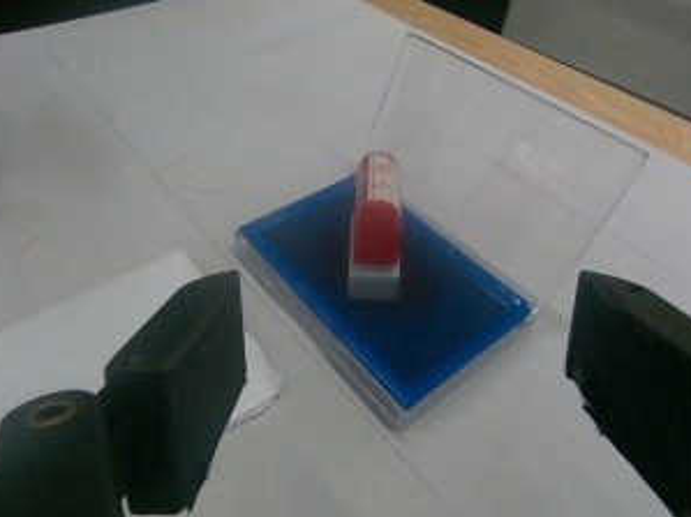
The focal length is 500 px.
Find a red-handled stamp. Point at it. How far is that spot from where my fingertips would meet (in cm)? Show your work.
Where the fingertips would meet: at (401, 305), depth ≈ 11.2 cm
Red-handled stamp: at (377, 220), depth ≈ 20.7 cm
Forward = object depth − fingertip depth = 20.7 − 11.2 = 9.5 cm
Right of the fingertips ≈ -0.2 cm
Down from the fingertips ≈ -2.9 cm
Distance = √(forward² + right² + down²) = √(9.5² + (-0.2)² + (-2.9)²) = 9.9 cm
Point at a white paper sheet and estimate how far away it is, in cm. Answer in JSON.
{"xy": [47, 347], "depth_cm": 23.1}
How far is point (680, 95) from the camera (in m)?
1.51
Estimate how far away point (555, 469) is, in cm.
20.4
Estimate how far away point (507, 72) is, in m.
0.47
